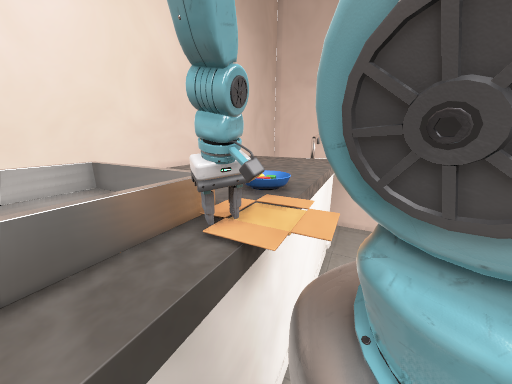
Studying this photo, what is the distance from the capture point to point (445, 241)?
7.0cm

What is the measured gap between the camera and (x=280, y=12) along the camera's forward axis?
2.319m

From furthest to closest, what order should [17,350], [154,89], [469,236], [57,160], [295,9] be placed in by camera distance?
[295,9], [154,89], [57,160], [17,350], [469,236]

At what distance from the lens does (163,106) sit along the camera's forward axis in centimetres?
117.8

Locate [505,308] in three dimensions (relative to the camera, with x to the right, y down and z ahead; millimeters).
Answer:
(81, 38, 67)

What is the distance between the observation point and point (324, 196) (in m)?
1.410

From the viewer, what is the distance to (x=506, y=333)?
0.213 ft

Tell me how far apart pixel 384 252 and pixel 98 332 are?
0.790 ft

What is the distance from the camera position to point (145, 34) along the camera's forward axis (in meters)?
1.039

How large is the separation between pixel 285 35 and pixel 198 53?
2.685 m

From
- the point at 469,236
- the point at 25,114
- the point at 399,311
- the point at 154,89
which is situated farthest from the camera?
the point at 154,89

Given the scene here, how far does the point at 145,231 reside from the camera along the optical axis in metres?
0.344

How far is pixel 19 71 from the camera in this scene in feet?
2.242

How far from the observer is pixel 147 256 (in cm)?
30.3

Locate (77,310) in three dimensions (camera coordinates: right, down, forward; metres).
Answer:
(-0.180, 0.120, 0.208)

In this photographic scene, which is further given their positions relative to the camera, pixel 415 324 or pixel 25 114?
pixel 25 114

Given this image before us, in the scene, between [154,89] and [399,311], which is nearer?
[399,311]

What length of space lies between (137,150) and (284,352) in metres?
1.186

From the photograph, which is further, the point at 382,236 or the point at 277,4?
the point at 277,4

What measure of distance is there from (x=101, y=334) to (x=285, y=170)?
1016 mm

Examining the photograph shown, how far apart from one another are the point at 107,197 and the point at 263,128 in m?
2.223

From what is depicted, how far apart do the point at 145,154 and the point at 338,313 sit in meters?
1.197

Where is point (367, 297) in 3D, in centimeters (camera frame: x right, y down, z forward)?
(6.4, 6.0, 11.8)
